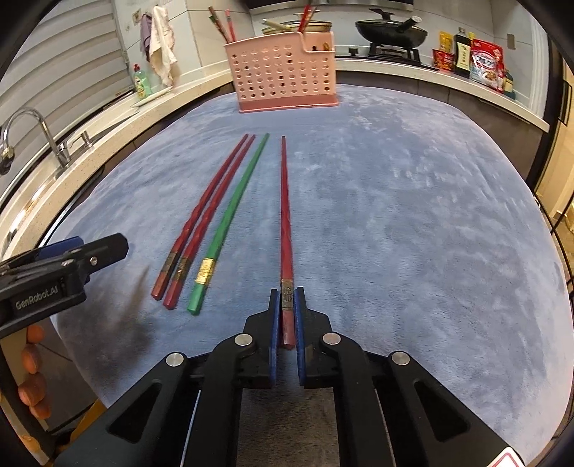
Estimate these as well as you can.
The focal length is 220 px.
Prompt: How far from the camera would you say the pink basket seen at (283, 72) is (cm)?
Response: about 29.2 cm

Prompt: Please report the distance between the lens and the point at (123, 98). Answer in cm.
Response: about 70.6 cm

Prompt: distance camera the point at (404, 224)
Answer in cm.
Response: about 15.0 cm

